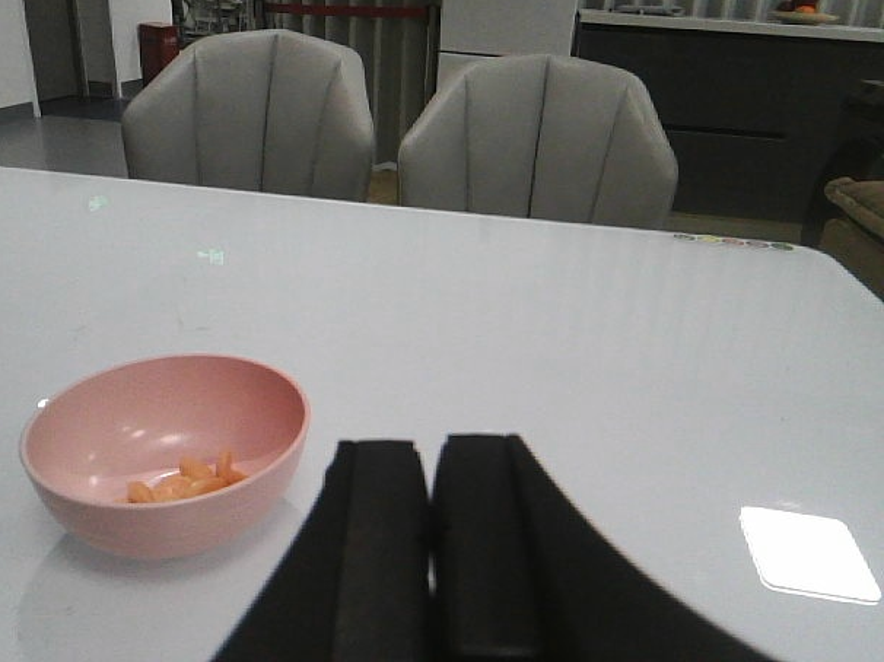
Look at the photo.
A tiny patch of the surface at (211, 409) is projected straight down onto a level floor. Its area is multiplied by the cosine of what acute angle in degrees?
61°

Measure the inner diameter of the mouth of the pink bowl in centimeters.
12.5 cm

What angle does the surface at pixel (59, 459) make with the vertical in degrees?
24°

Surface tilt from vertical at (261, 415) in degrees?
28°

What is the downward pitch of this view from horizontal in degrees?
26°

